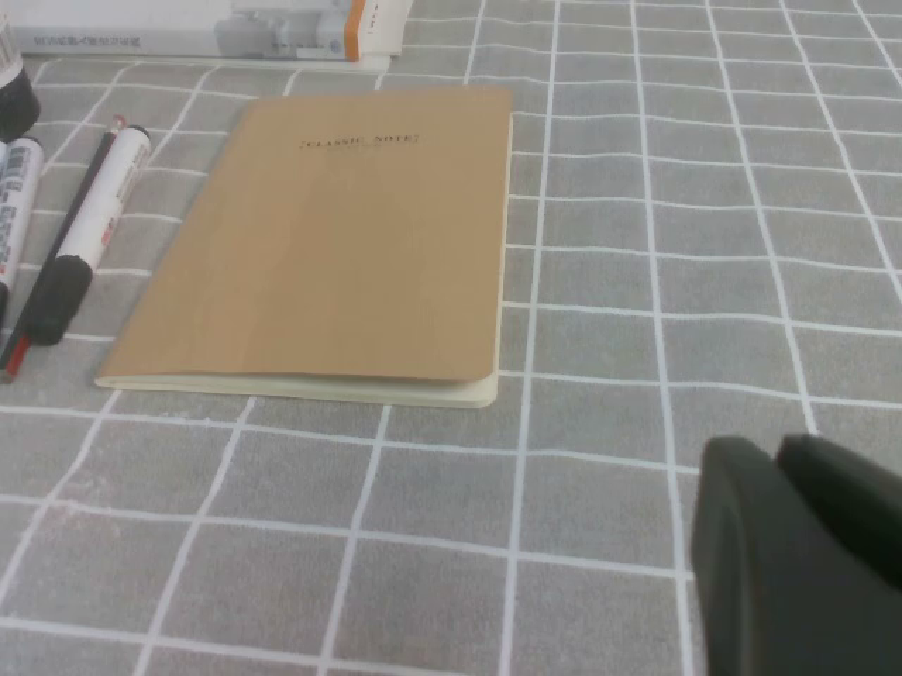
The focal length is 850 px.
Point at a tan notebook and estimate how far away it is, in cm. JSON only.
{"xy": [333, 266], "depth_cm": 33.4}
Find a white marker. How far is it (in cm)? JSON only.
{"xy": [71, 273], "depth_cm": 33.4}
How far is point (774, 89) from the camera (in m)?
0.46
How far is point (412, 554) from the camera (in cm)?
25.0
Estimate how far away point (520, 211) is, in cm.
37.9
